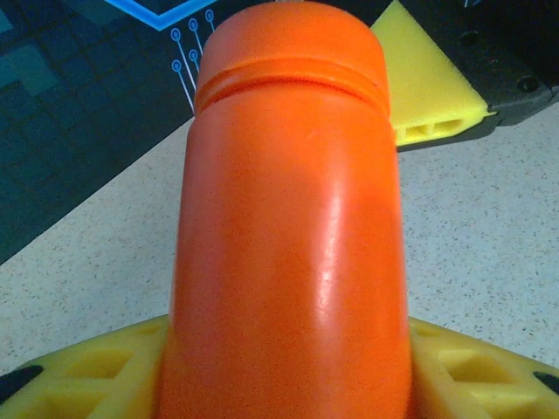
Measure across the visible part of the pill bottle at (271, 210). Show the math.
Physical size ~ 4.5 cm
Endpoints: (180, 210), (399, 210)
Size in pixels = 399 - 180 = 219 px
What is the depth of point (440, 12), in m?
0.124
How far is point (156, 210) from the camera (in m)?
0.431
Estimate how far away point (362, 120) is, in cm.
6.7
